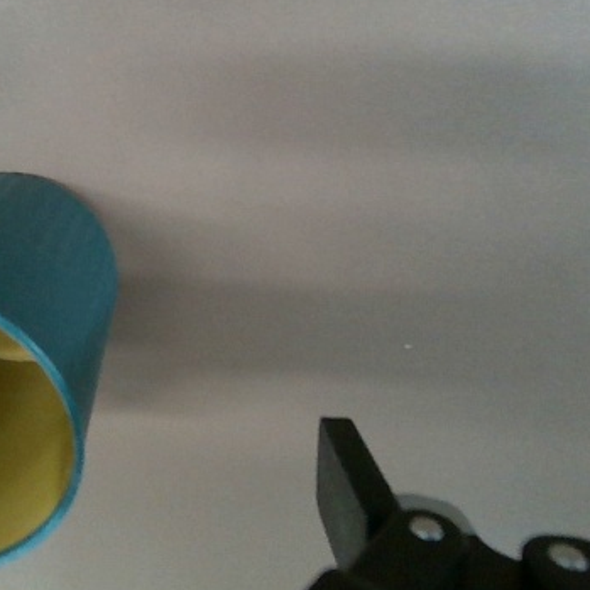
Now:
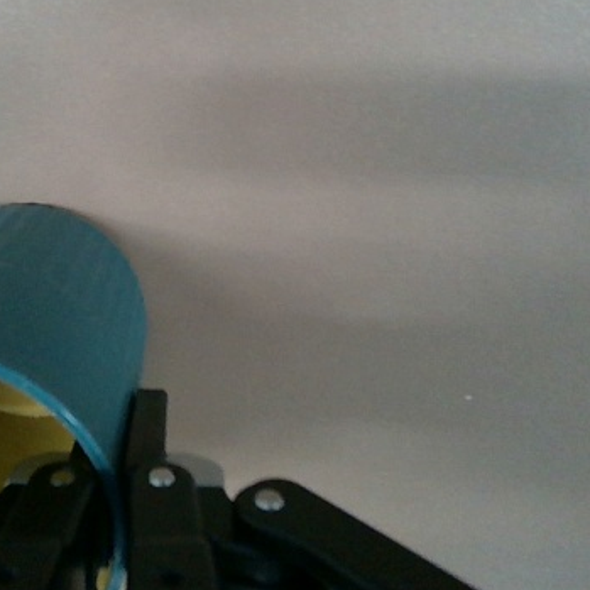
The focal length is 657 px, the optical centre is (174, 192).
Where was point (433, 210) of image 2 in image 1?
[376, 183]
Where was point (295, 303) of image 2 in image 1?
[255, 264]
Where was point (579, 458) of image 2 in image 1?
[501, 401]
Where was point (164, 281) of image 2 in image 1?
[140, 244]
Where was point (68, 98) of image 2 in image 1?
[55, 81]
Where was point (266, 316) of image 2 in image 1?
[229, 276]
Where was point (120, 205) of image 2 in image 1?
[101, 176]
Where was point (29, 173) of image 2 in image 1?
[20, 147]
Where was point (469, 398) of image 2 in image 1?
[407, 348]
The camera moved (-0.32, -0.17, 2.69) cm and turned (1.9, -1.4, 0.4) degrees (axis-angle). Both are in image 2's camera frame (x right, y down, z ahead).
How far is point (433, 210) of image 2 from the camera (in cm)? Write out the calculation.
Same point in image 1: (376, 183)
Lens distortion: small
With the camera's turn undone = (376, 183) rotated by (-1.9, 1.4, -0.4) degrees = (394, 203)
Parallax in x = 394 - 433 = -39 px
Pixels from centre = 394 - 174 = 220 px
Depth = (focal length × move right - pixels from centre × move ahead) / parallax = (657 × (-0.32) - 220 × 2.69) / (-39) = (-210.24 - 591.8) / (-39) = -802.04 / (-39) = 20.6 cm
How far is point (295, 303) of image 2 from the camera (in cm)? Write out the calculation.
Same point in image 1: (255, 264)
Lens distortion: small
With the camera's turn undone = (255, 264) rotated by (-1.9, 1.4, -0.4) degrees = (272, 286)
Parallax in x = 272 - 295 = -23 px
Pixels from centre = 272 - 174 = 98 px
Depth = (focal length × move right - pixels from centre × move ahead) / parallax = (657 × (-0.32) - 98 × 2.69) / (-23) = (-210.24 - 263.62) / (-23) = -473.86 / (-23) = 20.6 cm
